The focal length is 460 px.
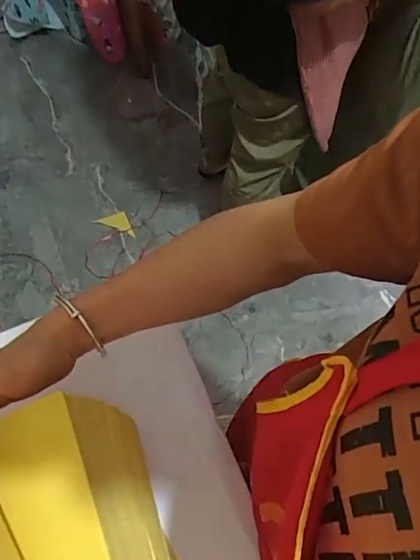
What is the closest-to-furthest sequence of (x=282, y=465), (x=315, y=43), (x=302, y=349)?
(x=282, y=465), (x=315, y=43), (x=302, y=349)

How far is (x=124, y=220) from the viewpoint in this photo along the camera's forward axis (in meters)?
1.54

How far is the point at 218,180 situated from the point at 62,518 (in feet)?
4.46

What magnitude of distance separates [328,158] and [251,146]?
0.23m

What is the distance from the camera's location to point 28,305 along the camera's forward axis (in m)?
1.44

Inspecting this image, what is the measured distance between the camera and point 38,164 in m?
1.61

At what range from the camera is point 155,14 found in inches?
66.44

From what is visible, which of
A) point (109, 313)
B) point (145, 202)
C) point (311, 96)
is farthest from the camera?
point (145, 202)

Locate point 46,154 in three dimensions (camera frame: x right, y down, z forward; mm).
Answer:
(-587, -452, 1625)

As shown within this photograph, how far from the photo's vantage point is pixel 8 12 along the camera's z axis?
5.779ft

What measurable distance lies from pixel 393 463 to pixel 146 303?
209 millimetres

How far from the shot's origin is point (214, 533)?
411mm

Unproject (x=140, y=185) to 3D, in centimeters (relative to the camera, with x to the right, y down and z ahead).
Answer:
(-24.5, -33.8, 160.9)

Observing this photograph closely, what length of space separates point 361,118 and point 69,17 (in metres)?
1.33

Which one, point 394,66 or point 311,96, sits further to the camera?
point 394,66

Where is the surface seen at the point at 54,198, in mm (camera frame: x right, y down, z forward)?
(-533, -281, 1553)

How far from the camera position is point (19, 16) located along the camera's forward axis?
69.43 inches

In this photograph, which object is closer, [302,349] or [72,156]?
[302,349]

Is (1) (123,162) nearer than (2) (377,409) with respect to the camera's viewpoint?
No

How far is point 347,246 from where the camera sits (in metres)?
0.29

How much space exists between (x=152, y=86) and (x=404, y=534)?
5.930ft

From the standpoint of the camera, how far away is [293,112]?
883 millimetres

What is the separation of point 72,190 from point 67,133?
277 millimetres
